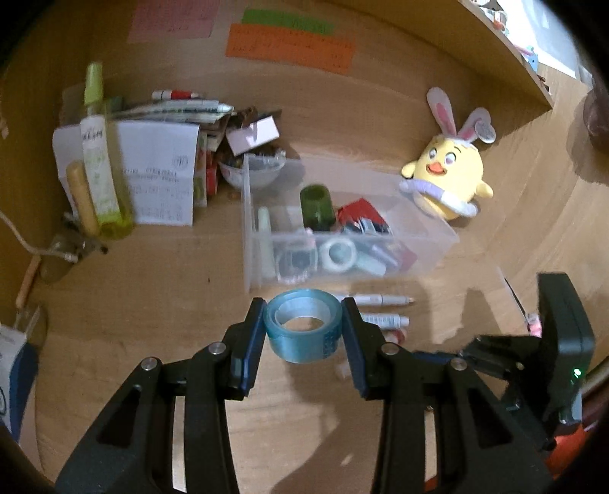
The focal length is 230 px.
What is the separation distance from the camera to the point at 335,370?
0.601ft

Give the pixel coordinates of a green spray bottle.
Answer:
[101, 160]

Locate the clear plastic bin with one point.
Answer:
(438,243)

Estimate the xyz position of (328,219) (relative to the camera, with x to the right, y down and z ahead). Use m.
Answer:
(0.030, -0.033, 0.285)

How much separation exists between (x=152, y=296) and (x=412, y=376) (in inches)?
9.00

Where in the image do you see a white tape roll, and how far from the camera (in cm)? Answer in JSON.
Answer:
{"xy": [338, 255], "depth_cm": 21.9}

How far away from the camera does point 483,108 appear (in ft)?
1.075

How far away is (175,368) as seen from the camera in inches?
2.76

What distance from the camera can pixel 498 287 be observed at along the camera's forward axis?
318mm

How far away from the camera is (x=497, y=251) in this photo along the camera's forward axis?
365 millimetres

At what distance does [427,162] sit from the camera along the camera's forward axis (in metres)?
0.401

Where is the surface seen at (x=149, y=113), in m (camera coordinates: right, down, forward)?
(-0.188, -0.162, 0.205)

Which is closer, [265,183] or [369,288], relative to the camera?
[369,288]

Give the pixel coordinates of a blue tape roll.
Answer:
(303, 329)

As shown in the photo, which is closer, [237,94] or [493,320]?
[493,320]

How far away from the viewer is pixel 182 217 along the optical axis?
10.70 inches

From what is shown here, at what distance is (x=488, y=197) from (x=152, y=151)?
518 mm

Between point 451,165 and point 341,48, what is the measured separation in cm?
28.7

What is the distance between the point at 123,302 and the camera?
7.01 inches

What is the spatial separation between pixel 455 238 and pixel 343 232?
14.6 cm

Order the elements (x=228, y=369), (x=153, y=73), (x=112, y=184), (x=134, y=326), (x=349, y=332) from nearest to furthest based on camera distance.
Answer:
(x=228, y=369) → (x=349, y=332) → (x=134, y=326) → (x=112, y=184) → (x=153, y=73)
